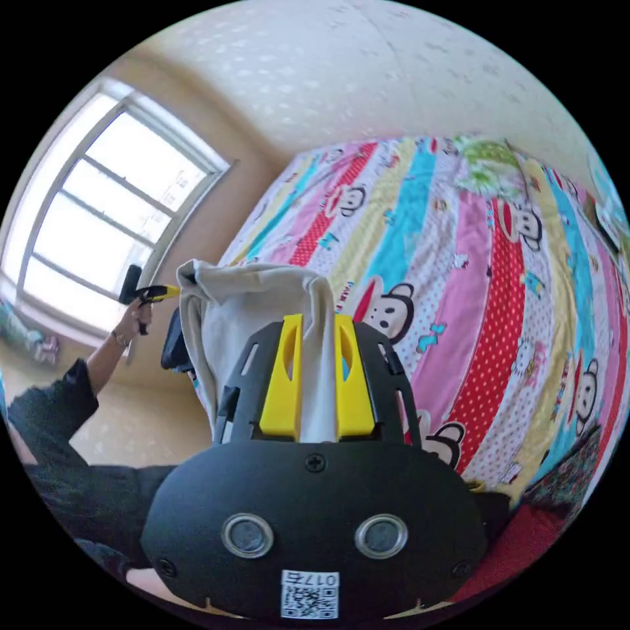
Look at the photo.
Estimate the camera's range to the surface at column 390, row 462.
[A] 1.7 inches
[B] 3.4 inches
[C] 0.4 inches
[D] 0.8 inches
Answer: A
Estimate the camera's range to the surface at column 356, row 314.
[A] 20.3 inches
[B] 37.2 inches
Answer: A
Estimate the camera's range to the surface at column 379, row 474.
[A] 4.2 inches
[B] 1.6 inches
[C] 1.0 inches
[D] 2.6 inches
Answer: B
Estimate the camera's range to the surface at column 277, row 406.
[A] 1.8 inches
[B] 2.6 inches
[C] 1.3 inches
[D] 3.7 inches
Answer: B
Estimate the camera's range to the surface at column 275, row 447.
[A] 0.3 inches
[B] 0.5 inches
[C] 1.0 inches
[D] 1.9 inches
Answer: D
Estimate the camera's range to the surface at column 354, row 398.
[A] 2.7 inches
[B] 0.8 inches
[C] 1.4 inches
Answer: A
